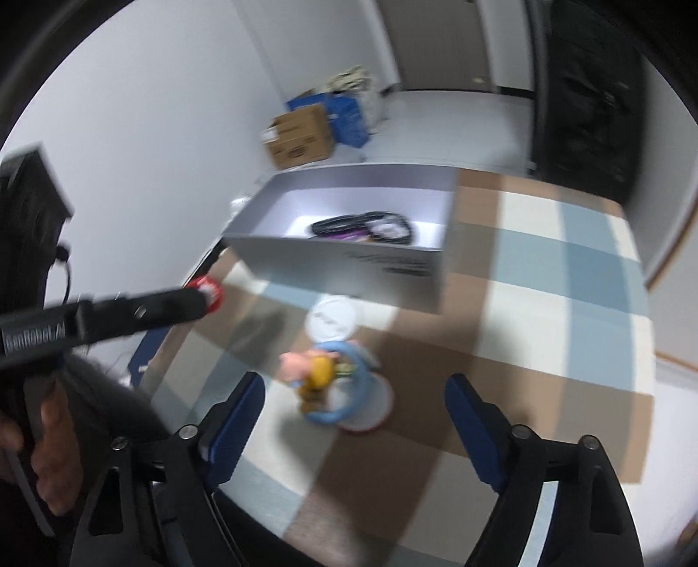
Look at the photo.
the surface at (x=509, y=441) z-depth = 6.5 cm
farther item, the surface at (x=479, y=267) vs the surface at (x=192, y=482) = The surface at (x=479, y=267)
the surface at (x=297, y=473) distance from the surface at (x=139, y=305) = 13.2 cm
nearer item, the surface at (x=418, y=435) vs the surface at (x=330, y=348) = The surface at (x=418, y=435)
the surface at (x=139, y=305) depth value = 9.5 cm
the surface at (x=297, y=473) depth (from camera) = 14.2 cm
